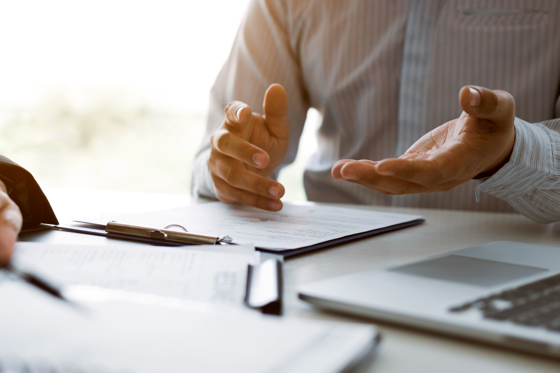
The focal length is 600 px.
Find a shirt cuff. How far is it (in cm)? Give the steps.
Position in the image: (521, 164)
Endpoints: (479, 200), (546, 131)
Size in the image = sqrt((546 - 479)^2 + (200 - 131)^2) = 96 px
Physical size: about 10.4 cm
Depth = focal length * physical size / size in the image = 600 * 10.4 / 96 = 65.0 cm
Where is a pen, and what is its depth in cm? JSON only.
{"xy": [8, 267], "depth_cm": 35.7}
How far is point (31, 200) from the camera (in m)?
0.627
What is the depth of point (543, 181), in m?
0.678
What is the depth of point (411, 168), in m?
0.512
